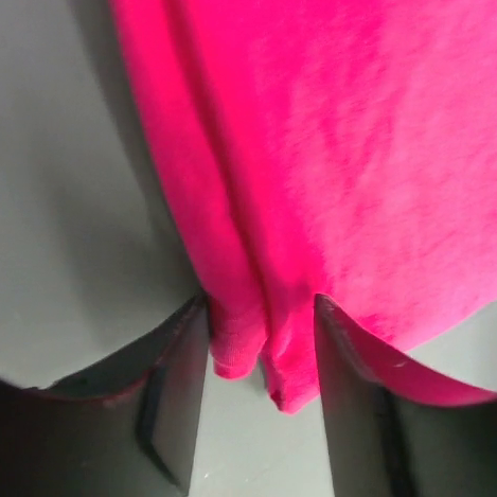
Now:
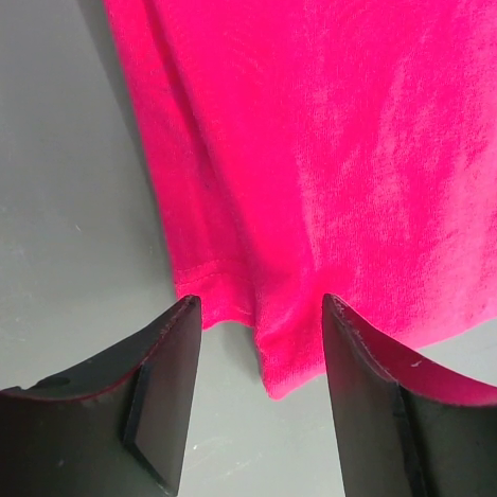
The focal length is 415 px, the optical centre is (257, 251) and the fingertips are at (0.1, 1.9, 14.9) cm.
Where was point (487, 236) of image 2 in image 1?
[484, 234]
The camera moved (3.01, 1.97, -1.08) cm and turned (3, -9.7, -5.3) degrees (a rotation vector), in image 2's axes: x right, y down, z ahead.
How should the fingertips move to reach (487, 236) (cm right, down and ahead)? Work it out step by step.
Same point in image 1: (484, 234)
Lens distortion: small
With the camera's turn undone = (484, 234) rotated by (-3, 9.7, 5.3) degrees = (585, 282)
Disparity in x = 585 - 487 = 98 px
Pixels from centre = 585 - 257 = 328 px
Depth = (focal length · move right - pixels from centre · move ahead) / disparity = (415 · 3.01 - 328 · (-1.08)) / 98 = (1249.15 - (-354.24)) / 98 = 1603.39 / 98 = 16.4 cm
Right of the camera = (x - centre x) · depth / focal length = (487 - 257) · 16.4 / 415 = 9.1 cm
Down from the camera = (y - centre y) · depth / focal length = (236 - 251) · 16.4 / 415 = -0.6 cm
Offset = (right, down, depth) - fingertips = (9.1, -0.6, 16.4) - (0.1, 1.9, 14.9) = (9.0, -2.5, 1.5) cm
Would closing now pinch that exact spot? no
